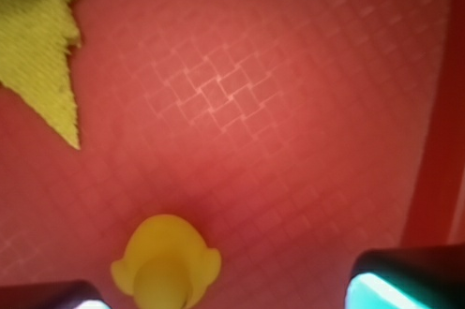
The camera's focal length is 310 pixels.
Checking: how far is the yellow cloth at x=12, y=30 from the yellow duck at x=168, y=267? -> 91 mm
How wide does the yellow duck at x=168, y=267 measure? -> 30 mm
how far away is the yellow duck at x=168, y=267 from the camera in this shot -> 93 mm
